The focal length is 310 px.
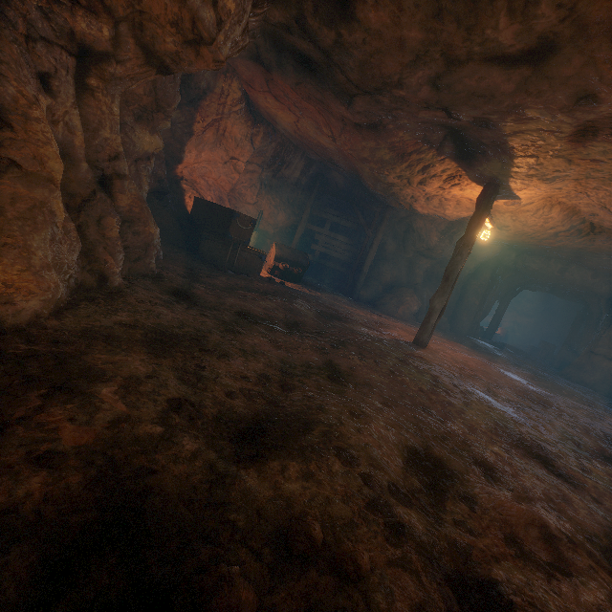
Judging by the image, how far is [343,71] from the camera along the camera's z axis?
17.5 feet

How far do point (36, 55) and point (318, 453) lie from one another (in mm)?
5016

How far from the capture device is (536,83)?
4160 mm

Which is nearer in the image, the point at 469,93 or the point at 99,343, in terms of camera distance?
the point at 99,343

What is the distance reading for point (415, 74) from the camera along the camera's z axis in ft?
15.6

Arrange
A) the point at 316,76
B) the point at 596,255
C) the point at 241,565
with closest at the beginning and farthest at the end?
the point at 241,565 < the point at 316,76 < the point at 596,255

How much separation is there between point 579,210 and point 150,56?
11.4 meters

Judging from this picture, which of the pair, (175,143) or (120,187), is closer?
(120,187)

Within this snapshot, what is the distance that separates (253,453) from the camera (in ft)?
6.74

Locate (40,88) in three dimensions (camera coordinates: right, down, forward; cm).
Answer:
(-292, -239, 337)

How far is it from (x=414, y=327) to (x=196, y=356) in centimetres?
1058

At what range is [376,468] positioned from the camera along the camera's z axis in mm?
2297

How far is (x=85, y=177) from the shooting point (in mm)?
4156

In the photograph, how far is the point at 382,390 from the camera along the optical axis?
411 centimetres

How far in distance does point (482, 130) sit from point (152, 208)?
9114 millimetres

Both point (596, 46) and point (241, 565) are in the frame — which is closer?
point (241, 565)

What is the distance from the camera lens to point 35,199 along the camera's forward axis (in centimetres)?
274

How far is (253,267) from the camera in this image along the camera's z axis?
983cm

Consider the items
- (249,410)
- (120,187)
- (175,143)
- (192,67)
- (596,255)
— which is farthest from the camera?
(596,255)

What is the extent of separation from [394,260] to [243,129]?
30.1ft

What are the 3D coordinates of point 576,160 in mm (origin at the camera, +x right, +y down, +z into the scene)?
(5390, -2910, 6105)

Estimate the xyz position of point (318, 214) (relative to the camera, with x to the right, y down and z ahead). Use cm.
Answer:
(61, -428, 1435)

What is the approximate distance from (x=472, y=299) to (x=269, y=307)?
15140 mm
